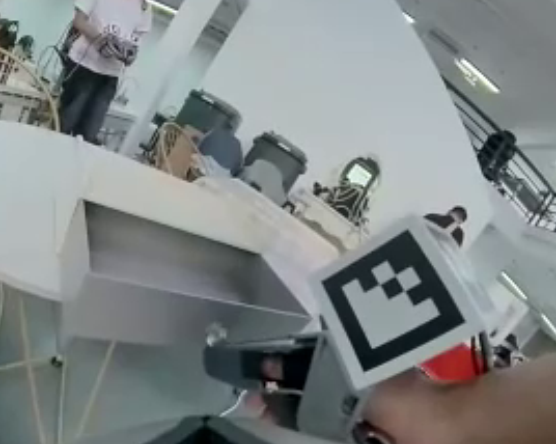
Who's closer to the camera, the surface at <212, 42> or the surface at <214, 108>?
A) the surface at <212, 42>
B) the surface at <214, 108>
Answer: B
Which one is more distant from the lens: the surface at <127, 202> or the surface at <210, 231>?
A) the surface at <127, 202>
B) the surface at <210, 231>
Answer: B
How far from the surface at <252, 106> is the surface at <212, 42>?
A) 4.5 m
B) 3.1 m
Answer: B
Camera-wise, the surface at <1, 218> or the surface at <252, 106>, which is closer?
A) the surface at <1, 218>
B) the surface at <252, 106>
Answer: A
